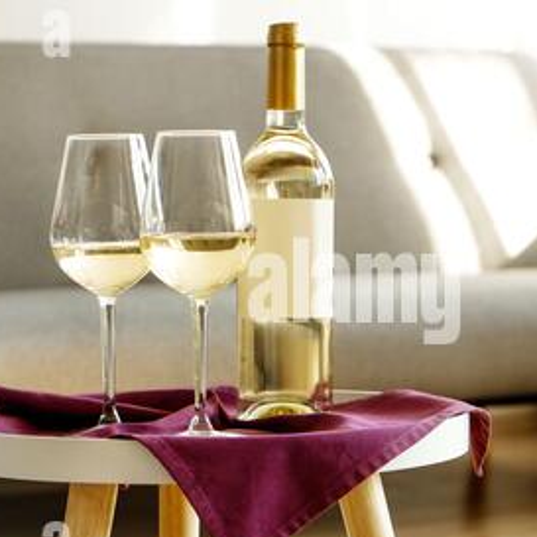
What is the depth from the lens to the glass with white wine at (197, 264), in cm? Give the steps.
Edge pixels: (197, 129), (197, 436)
Physical span across the line of sight ≈ 22.6 cm
Apparent span = 436 - 129 = 307 px
Focal length ≈ 2950 px
Depth = focal length * physical span / apparent span = 2950 * 22.6 / 307 = 217.2 cm
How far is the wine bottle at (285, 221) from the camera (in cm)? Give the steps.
Edge pixels: (293, 22), (283, 415)
Physical span across the line of sight ≈ 30.3 cm
Apparent span = sqrt((293 - 283)^2 + (415 - 22)^2) = 393 px
Depth = focal length * physical span / apparent span = 2950 * 30.3 / 393 = 227.4 cm
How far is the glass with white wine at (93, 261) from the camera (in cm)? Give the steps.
Edge pixels: (98, 133), (98, 422)
Physical span across the line of sight ≈ 22.0 cm
Apparent span = 422 - 133 = 289 px
Depth = focal length * physical span / apparent span = 2950 * 22.0 / 289 = 224.6 cm
